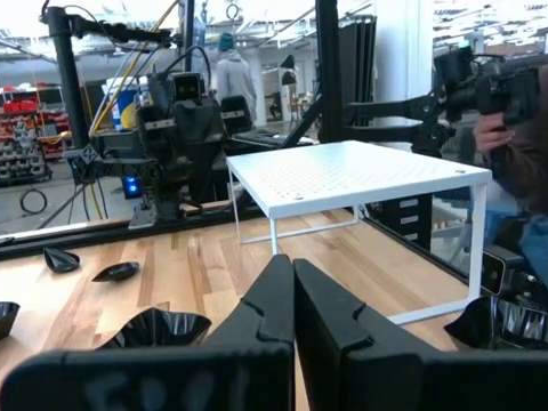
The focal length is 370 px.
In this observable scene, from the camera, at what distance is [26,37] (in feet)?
11.735

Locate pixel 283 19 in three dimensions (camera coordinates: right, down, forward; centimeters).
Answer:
(8.9, -178.9, 356.9)

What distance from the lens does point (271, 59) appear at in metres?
3.647

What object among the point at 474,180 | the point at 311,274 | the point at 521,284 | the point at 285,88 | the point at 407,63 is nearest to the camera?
the point at 311,274

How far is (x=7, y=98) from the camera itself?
3627 mm

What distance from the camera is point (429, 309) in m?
0.396

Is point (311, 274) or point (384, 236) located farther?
point (384, 236)

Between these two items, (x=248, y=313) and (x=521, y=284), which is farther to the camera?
(x=521, y=284)

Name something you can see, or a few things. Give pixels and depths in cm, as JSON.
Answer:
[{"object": "table", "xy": [362, 174], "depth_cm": 40.8}]

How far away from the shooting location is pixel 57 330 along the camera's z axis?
16.57 inches

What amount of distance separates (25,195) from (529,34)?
15.295 ft

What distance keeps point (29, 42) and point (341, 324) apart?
4.608 metres

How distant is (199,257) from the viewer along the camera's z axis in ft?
1.875

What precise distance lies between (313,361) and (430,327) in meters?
0.343

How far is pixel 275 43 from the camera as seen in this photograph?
3.593 metres

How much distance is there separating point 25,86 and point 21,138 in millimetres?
543

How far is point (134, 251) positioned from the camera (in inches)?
24.03

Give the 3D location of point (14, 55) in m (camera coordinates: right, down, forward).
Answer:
(-2.615, -1.510, 3.607)
